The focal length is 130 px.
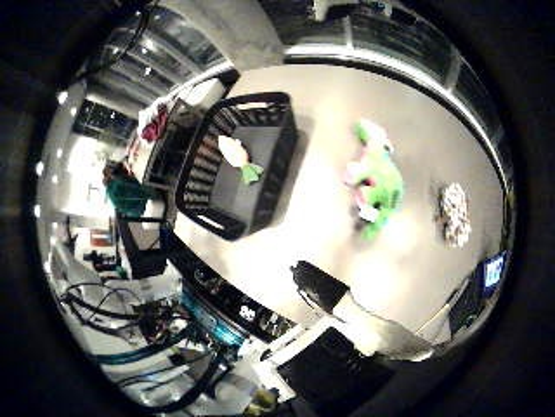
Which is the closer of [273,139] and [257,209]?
[257,209]

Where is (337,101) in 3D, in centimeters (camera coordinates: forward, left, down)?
(33.1, -20.2, -34.3)

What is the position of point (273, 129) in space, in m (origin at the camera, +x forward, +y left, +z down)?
(0.397, 0.009, -0.253)

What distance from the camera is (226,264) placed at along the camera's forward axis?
414 millimetres

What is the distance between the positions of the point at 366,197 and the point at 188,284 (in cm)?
64.7

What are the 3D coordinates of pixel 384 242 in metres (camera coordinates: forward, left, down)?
(0.261, -0.271, 0.092)

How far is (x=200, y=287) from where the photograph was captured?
415 mm

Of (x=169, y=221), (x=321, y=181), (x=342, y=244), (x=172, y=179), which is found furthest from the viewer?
(x=172, y=179)

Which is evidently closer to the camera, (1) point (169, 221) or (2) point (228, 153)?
(2) point (228, 153)

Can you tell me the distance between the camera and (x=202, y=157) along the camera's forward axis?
387 mm

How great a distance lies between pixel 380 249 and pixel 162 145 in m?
3.433

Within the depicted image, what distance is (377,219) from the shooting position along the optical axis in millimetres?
238

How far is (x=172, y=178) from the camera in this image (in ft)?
5.588

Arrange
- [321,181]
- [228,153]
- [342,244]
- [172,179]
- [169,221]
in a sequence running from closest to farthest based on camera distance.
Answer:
[342,244] → [321,181] → [228,153] → [169,221] → [172,179]

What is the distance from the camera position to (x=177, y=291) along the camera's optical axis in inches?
15.88

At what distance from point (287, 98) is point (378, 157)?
0.818 ft

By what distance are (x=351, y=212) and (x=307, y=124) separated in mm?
293

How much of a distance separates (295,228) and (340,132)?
0.305 metres

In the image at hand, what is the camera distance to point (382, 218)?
0.232m

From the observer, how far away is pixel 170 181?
171.4 cm

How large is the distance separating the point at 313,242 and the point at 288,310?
223mm

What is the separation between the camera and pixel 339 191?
316 millimetres
